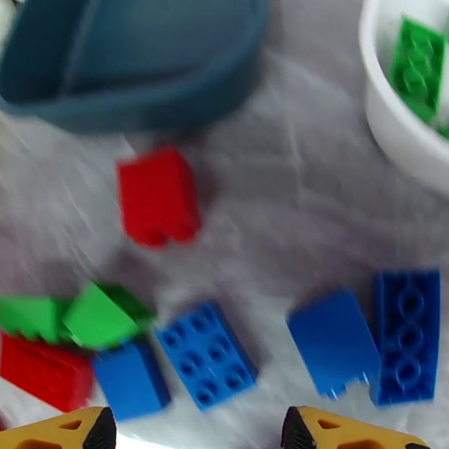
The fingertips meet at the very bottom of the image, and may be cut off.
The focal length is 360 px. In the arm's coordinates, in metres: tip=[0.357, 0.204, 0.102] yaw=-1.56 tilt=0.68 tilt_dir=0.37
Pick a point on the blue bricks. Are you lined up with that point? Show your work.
Blue bricks: at (208, 353)
Spot straight below the gripper: (243, 373)
Error right in the picture ≈ -0.017 m
Error up in the picture ≈ 0.010 m
Picture right, in the arm's axes = (cos(yaw), sin(yaw)) = (cos(-1.56), sin(-1.56)) = (0.011, -1.000)
Picture up, in the arm's axes = (-sin(yaw), cos(yaw)) = (1.000, 0.011)
Move = error right * picture right + error up * picture up = -0.017 * (0.011, -1.000) + 0.010 * (1.000, 0.011) = (0.010, 0.017) m
New position = tip + move = (0.357, 0.204) + (0.010, 0.017) = (0.367, 0.221) m
Length of the move = sqrt(0.010^2 + 0.017^2) = 0.01972 m
Lined up (within 0.02 m)? 0.01972 < 0.02, so yes
